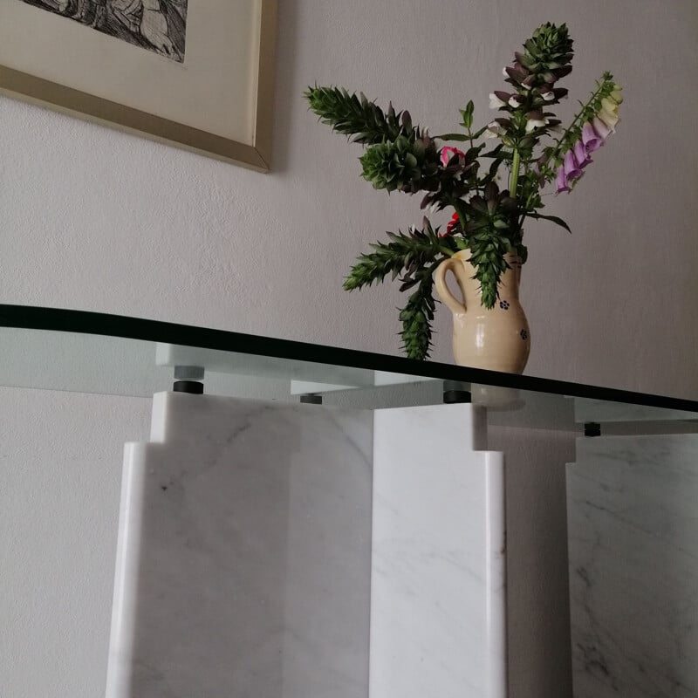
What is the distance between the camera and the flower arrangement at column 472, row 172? Its depth is about 1.90 m.
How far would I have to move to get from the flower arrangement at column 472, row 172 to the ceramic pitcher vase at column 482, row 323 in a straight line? That's roughly 0.25 m.
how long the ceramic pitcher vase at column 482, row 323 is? My estimate is 0.21 m.
